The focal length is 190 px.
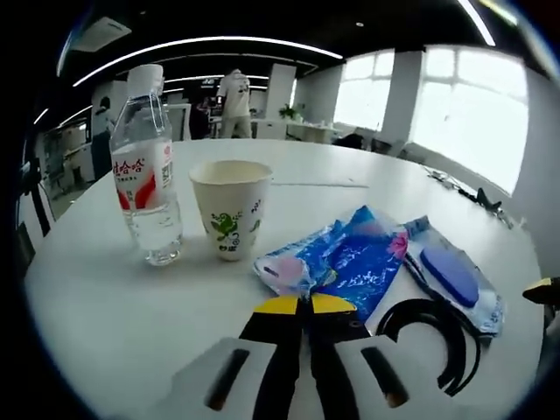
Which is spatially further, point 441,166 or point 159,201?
point 441,166

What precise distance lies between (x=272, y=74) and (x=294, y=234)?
18.747 ft

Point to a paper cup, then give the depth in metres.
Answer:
[230, 206], 0.136 metres

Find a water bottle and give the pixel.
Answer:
[145,180]

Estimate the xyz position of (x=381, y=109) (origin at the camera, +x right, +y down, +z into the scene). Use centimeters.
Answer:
(148.0, -190.0, 268.5)

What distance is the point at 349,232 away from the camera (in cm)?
17.5

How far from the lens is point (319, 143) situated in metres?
3.13

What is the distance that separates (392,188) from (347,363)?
48.8 cm

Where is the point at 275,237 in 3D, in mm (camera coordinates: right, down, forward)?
(-26, 25, 211)

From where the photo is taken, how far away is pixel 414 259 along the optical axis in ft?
0.63

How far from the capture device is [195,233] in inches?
7.57

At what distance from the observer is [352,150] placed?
0.91 metres

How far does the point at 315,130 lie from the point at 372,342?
3535 millimetres

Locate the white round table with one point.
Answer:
[106,306]

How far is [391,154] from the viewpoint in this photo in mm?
1621

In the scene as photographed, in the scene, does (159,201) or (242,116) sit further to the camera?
(242,116)

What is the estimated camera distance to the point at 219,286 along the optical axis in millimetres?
140

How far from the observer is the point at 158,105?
94 millimetres

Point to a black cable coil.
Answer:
(438, 338)

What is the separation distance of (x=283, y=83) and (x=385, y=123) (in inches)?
136.72

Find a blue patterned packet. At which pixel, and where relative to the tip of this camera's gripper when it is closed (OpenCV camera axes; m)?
(346,253), offset (0.044, -0.018, 0.031)

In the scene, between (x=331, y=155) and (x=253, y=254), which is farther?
(x=331, y=155)
